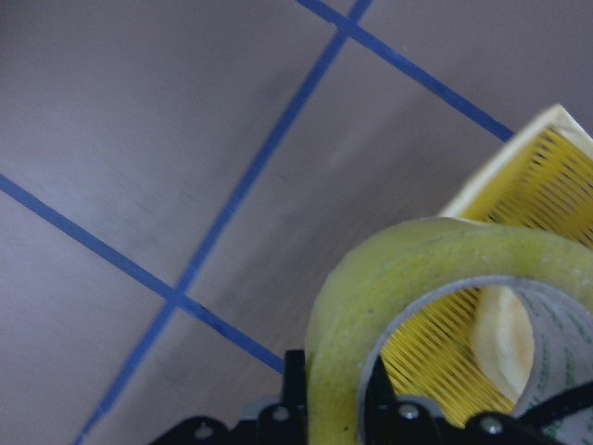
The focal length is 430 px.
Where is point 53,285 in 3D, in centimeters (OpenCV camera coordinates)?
(-18.4, 4.6, 32.2)

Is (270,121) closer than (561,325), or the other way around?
(561,325)

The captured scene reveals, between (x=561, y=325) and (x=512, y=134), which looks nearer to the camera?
(x=561, y=325)

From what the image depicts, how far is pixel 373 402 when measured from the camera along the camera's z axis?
0.123 meters

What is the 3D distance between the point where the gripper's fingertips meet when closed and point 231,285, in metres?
0.174

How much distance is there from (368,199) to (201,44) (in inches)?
6.63

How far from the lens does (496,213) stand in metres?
0.316

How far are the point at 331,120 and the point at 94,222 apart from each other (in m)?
0.193

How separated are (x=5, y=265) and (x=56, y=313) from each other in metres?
0.053

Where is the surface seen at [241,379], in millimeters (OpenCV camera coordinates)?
(-43, 118, 325)

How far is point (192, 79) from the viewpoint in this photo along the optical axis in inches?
12.53

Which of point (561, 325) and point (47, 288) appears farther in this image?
point (47, 288)

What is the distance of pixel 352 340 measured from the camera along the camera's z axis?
125 mm

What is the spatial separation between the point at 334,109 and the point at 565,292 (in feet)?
0.744

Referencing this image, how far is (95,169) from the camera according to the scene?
320mm

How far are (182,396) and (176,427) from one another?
0.238 metres

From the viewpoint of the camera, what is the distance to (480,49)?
31.8 centimetres

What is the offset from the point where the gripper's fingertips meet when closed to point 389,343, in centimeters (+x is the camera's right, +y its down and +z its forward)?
(5.6, 3.1, 15.8)

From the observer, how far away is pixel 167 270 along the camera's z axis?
1.058ft

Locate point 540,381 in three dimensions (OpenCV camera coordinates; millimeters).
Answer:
(92, 60, 162)

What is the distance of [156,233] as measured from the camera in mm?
322

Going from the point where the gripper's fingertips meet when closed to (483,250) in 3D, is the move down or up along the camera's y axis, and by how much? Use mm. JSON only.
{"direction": "up", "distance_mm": 50}

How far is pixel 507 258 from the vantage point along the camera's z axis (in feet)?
0.407

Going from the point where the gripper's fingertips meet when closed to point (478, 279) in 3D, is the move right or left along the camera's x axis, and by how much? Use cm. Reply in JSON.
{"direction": "right", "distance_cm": 4.0}

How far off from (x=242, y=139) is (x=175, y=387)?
19.4 centimetres
